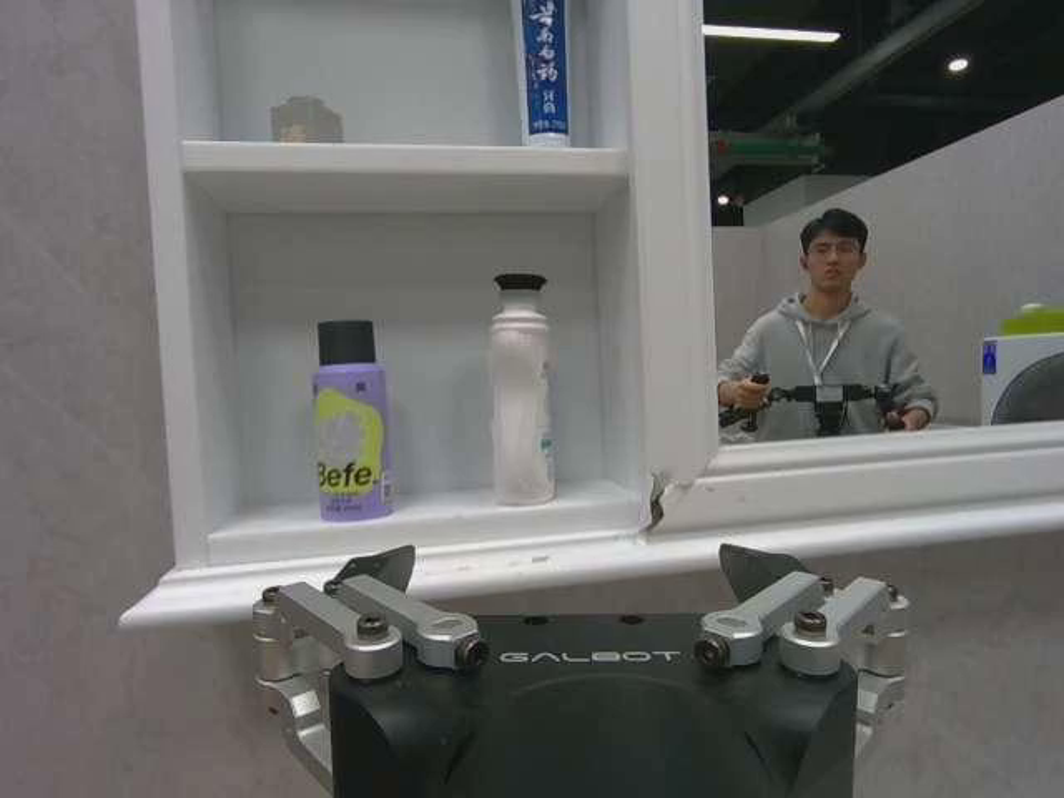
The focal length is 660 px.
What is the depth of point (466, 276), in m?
0.462
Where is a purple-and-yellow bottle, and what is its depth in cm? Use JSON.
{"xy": [351, 424], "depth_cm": 37.8}
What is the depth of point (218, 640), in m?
0.431
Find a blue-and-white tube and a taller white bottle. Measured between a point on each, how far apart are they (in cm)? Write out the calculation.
Blue-and-white tube: pixel (544, 68), depth: about 41.6 cm
Taller white bottle: pixel (524, 394), depth: about 39.8 cm
Gap in the image plane: about 20.9 cm
Depth gap = 41.6 - 39.8 = 1.8 cm
Distance = sqrt(gap in the image plane^2 + depth gap^2) = sqrt(20.9^2 + 1.8^2) = 21.0 cm
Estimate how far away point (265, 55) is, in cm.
42.4
